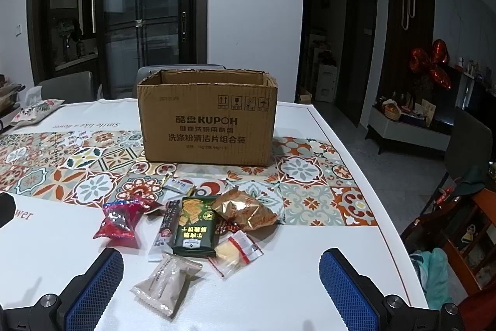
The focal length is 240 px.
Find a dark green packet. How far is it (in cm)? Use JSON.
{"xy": [197, 220], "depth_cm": 29.1}
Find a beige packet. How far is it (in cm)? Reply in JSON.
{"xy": [160, 290], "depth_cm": 21.9}
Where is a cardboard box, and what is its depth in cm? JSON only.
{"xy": [197, 116], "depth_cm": 38.7}
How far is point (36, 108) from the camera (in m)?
0.68
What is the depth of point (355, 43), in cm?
244.4
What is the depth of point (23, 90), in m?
0.69
